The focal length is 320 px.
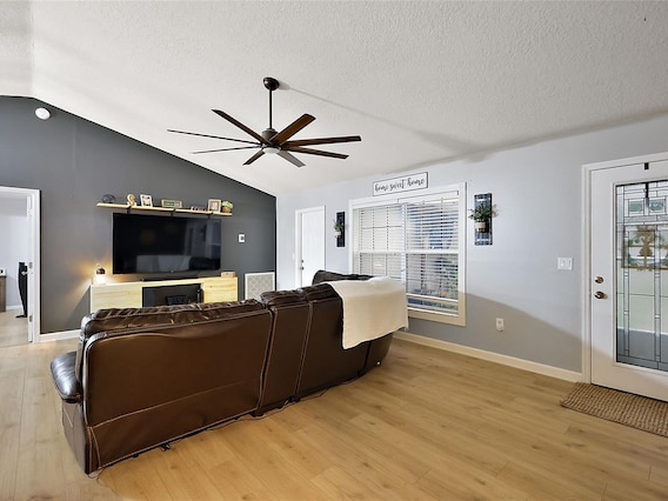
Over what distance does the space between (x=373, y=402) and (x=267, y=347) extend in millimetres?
1032

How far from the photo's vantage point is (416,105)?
3040 mm

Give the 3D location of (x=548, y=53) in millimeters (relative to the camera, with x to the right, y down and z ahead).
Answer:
(1495, -1371, 2185)

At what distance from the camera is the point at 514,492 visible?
162 cm

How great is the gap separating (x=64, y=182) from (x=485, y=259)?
5850mm

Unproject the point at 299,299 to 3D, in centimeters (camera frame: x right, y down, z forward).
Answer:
(-25, 36, 238)

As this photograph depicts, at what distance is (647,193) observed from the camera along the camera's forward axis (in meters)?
2.64

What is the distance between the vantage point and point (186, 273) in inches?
232

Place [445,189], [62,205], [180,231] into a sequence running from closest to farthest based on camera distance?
[445,189], [62,205], [180,231]

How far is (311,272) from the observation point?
6.22 meters

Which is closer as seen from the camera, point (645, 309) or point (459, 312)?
point (645, 309)

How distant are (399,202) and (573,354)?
2.68 m

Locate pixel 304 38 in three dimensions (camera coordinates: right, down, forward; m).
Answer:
(-0.23, -1.63, 2.48)

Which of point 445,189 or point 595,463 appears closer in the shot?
point 595,463

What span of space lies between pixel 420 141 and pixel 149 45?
281 centimetres

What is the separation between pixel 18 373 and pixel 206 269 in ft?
9.64

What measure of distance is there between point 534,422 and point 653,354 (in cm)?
135

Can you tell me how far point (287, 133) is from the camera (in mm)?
2700

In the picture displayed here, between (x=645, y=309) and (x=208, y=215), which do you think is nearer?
(x=645, y=309)

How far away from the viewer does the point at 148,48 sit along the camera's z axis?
2999 millimetres

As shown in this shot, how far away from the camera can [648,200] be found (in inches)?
104

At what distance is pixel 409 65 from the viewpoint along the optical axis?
254 centimetres

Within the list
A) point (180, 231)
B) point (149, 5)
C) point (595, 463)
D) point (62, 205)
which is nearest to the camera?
point (595, 463)
